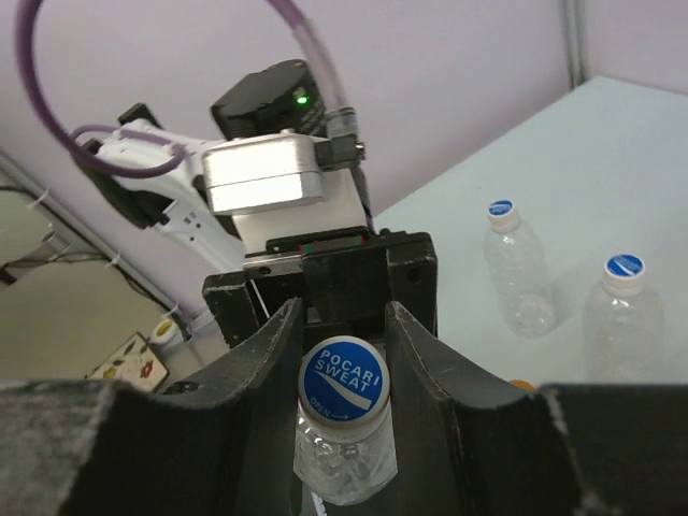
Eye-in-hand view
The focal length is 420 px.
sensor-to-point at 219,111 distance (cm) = 22.2
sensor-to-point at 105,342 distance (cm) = 96.2
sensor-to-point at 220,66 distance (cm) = 68.6
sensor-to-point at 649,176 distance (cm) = 64.3
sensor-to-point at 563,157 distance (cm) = 75.3
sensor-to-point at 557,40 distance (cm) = 86.3
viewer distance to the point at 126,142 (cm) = 40.9
